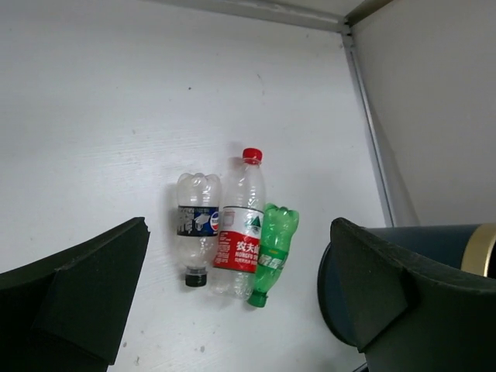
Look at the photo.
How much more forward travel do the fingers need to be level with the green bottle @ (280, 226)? Something like 6.7 in.
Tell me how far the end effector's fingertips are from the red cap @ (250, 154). Distance is 13.3 in.
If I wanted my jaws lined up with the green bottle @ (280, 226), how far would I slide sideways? Best guess: 2.1 in to the right.
